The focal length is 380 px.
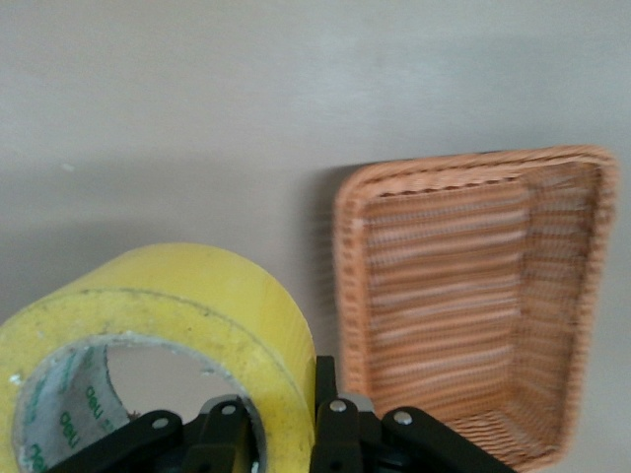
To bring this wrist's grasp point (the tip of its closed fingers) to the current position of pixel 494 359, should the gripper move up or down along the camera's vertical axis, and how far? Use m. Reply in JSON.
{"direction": "down", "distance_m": 0.074}

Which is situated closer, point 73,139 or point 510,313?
point 73,139

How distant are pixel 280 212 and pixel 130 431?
238 millimetres

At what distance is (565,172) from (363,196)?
19.4cm

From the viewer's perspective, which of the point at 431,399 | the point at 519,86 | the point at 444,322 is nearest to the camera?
the point at 519,86

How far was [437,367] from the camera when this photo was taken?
40.4cm

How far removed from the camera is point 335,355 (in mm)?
381

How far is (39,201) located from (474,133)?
0.37 metres

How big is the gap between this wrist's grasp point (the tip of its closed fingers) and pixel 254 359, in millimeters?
64

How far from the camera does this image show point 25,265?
11.90 inches

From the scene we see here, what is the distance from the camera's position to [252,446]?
0.393 ft

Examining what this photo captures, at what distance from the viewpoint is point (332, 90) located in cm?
31.3

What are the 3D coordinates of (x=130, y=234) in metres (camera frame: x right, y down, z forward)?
(-0.154, -0.003, 0.312)

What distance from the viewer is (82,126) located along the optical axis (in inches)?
11.20

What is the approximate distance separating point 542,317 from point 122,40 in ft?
1.47

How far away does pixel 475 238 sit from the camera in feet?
1.21

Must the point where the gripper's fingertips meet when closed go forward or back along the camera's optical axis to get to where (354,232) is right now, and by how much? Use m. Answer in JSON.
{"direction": "forward", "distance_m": 0.120}

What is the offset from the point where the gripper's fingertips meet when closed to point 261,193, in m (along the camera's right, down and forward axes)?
(-0.037, -0.097, 0.159)

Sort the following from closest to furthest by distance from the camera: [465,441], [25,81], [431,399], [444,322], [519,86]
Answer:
[465,441]
[25,81]
[519,86]
[444,322]
[431,399]

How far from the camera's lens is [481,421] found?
17.08 inches

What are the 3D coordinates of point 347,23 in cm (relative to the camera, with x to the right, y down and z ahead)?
(2.4, -17.1, 30.1)

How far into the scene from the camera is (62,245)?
0.998 feet

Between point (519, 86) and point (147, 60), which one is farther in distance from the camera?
point (519, 86)

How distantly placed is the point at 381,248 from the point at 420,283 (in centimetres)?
5.7

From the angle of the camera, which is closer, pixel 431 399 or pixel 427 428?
pixel 427 428

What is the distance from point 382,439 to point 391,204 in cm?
25.3

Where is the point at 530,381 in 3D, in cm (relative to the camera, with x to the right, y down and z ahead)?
(23.3, 15.7, 41.3)
